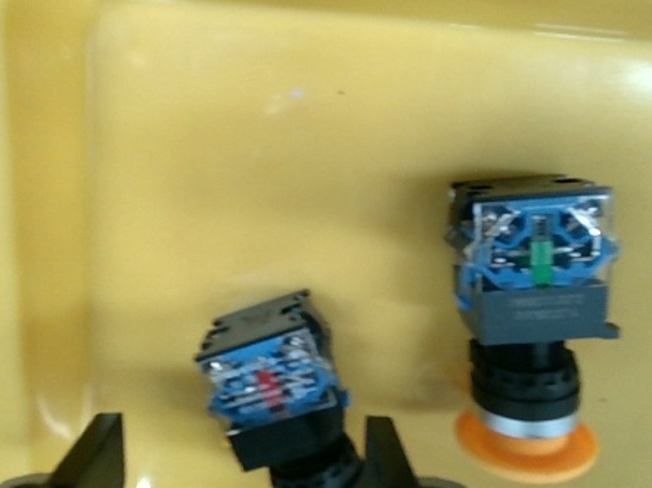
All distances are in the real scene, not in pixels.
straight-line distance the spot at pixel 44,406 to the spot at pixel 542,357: 14 centimetres
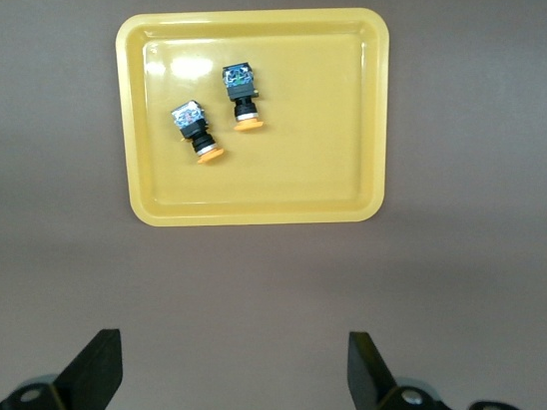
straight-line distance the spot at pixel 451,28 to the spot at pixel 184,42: 34 centimetres
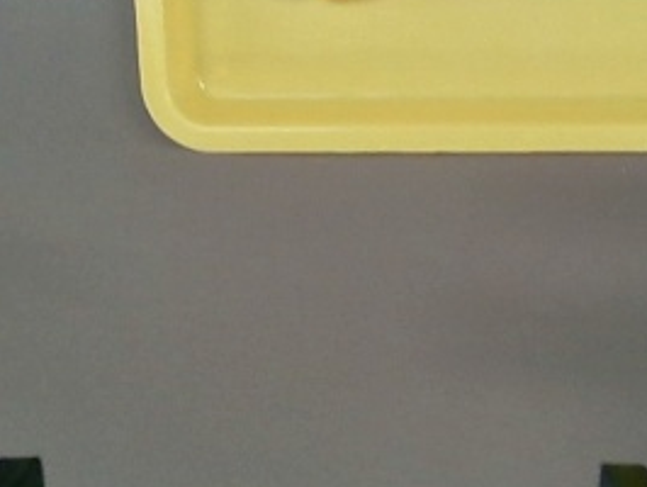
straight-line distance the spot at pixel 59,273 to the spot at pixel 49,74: 12 centimetres
